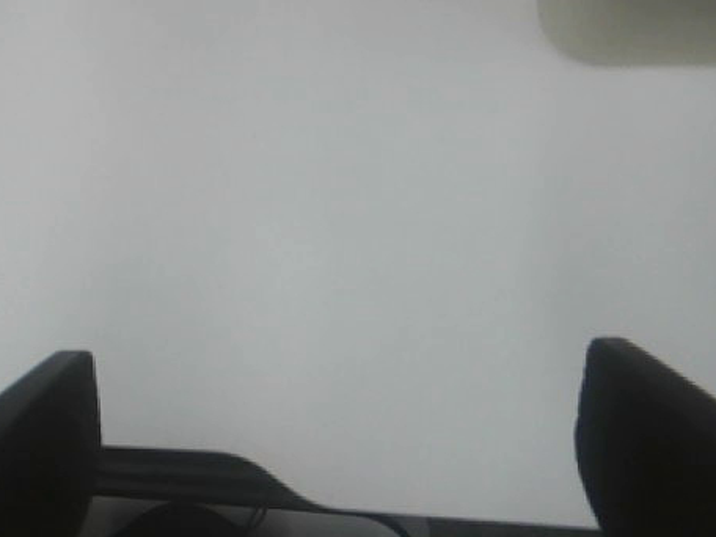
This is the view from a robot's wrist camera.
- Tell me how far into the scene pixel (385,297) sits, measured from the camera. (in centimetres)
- 41.2 cm
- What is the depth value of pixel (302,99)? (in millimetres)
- 419 mm
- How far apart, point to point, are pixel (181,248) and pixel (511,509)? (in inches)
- 8.5 in
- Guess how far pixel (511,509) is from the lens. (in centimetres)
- 40.3 cm
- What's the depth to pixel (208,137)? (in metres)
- 0.427 m
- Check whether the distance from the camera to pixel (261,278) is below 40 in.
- Yep
